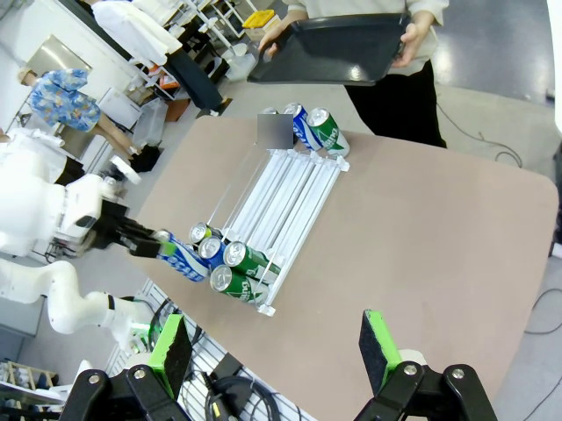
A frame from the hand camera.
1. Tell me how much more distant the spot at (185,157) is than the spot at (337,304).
50.8 cm
